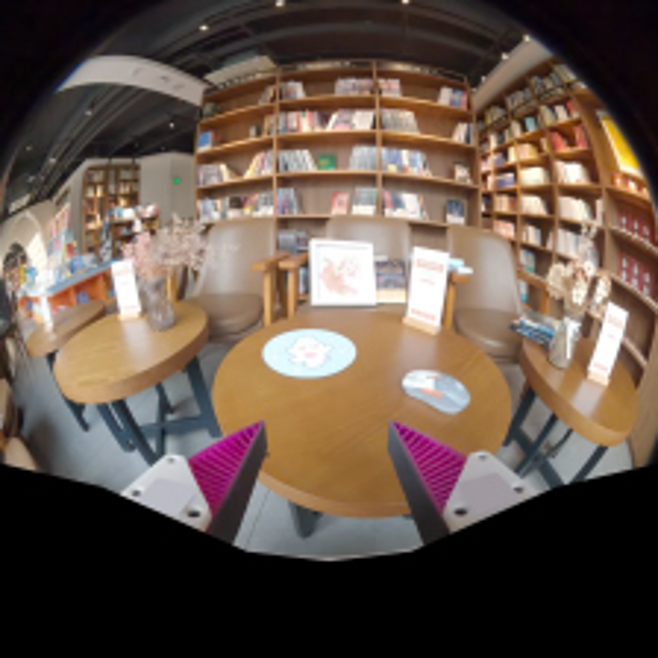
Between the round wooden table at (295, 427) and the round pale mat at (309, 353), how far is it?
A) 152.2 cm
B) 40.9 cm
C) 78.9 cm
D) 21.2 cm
D) 21.2 cm
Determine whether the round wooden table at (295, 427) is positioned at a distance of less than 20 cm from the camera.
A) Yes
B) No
B) No
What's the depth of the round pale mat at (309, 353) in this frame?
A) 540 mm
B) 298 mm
A) 540 mm
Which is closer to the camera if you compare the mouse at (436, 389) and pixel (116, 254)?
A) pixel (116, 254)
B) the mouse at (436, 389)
B) the mouse at (436, 389)
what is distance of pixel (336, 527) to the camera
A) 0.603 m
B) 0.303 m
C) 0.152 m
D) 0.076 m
A) 0.603 m
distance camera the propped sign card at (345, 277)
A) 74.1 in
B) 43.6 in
B) 43.6 in
